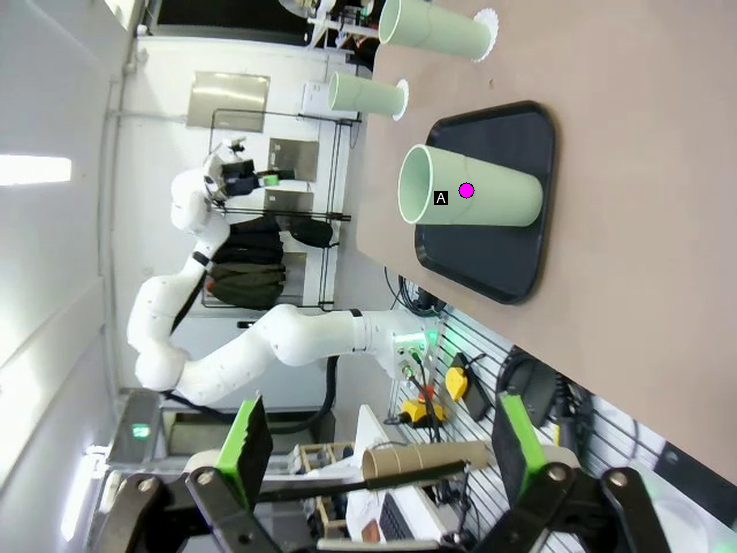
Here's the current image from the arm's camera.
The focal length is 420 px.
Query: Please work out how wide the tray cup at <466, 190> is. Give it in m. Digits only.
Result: 0.08
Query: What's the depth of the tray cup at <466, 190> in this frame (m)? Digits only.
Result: 0.42
